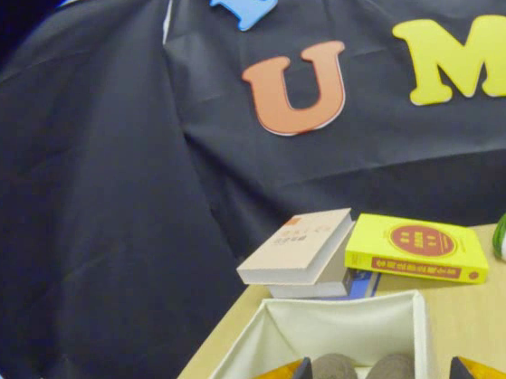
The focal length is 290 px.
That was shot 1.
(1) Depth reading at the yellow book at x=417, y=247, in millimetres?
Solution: 453
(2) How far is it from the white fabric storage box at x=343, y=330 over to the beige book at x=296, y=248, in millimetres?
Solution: 311
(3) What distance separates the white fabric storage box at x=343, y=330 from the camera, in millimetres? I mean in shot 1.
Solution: 278
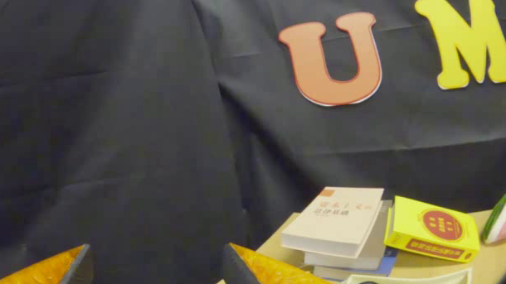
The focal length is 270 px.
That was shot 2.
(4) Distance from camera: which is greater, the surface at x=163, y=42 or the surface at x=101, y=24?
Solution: surface at x=163, y=42
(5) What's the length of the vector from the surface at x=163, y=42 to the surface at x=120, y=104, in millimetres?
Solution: 308
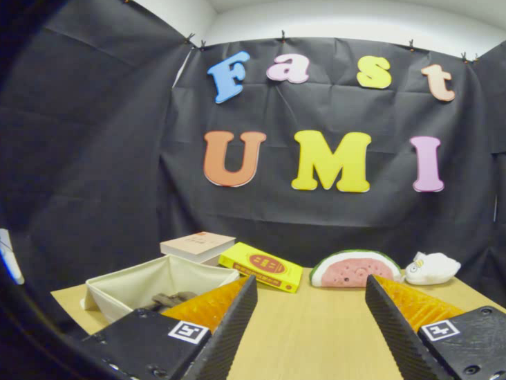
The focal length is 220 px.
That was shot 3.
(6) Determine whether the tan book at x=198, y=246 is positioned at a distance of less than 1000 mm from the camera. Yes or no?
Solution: Yes.
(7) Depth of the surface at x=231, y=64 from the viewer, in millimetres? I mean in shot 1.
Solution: 968
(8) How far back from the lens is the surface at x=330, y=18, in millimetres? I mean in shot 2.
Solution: 784
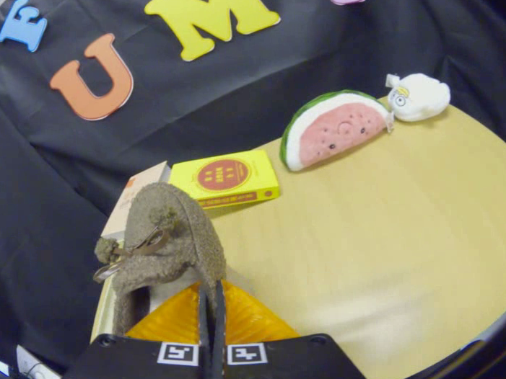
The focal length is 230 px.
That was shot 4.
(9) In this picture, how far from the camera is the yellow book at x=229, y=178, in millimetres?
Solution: 562
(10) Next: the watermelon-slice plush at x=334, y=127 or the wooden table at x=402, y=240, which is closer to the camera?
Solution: wooden table
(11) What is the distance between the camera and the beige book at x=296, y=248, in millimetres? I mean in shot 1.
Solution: 586
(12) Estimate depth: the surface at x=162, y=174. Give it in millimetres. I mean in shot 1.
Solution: 1021
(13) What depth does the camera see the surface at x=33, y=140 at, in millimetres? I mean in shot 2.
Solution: 556
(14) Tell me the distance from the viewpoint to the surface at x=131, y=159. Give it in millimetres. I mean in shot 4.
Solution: 834
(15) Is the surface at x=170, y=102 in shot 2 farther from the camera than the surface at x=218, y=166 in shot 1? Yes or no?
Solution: No.
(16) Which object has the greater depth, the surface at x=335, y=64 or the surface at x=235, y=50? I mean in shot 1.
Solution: surface at x=235, y=50
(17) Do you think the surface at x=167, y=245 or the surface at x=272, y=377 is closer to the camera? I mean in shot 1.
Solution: surface at x=272, y=377
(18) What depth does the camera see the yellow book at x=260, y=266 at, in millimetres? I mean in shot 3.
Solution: 693
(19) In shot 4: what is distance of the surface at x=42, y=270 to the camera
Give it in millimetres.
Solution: 615
